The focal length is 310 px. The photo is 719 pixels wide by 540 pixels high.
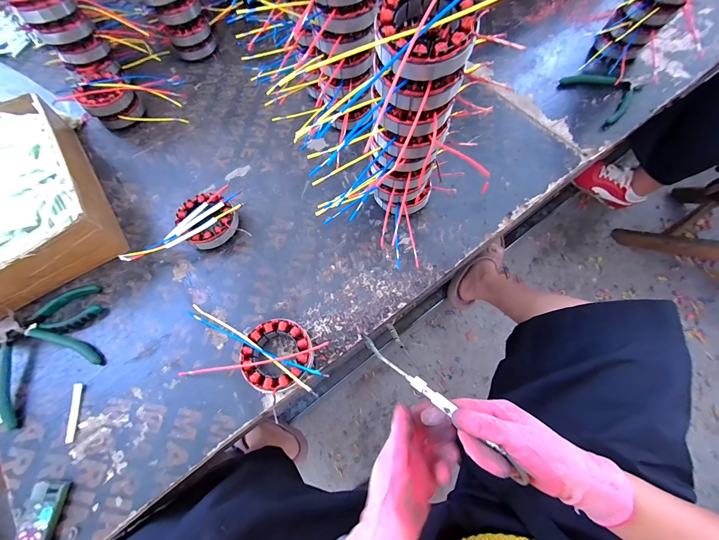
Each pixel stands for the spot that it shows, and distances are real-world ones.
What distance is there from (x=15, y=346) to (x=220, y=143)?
0.421 metres

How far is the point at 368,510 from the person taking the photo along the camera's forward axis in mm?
301

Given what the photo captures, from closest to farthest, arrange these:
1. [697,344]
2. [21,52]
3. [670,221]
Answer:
1. [21,52]
2. [697,344]
3. [670,221]

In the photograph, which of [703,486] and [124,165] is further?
[703,486]

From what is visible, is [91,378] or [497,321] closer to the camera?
[91,378]

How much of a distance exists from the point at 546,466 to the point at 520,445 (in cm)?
2.5

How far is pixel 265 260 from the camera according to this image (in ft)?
1.515

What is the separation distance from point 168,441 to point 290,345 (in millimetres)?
175

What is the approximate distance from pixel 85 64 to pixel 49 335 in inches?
19.12

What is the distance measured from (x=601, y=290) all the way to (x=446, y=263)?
2.717 ft

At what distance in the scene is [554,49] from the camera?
0.628m

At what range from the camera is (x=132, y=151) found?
1.832 feet

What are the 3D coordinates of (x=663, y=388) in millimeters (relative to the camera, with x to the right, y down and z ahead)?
(386, 151, 388)

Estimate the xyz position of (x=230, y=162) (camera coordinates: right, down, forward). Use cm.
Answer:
(-22.9, -19.1, 54.2)

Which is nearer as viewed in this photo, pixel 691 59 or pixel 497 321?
pixel 691 59

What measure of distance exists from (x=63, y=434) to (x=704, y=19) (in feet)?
4.262

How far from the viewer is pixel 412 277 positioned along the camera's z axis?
1.445 ft

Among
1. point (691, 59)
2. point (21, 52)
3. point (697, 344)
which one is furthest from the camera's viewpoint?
point (697, 344)

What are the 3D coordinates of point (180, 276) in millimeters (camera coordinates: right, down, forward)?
(-267, 9, 454)

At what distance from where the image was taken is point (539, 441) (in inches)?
10.71

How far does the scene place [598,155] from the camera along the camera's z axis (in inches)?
20.23

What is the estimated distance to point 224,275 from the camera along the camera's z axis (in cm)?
45.4

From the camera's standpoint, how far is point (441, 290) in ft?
2.759
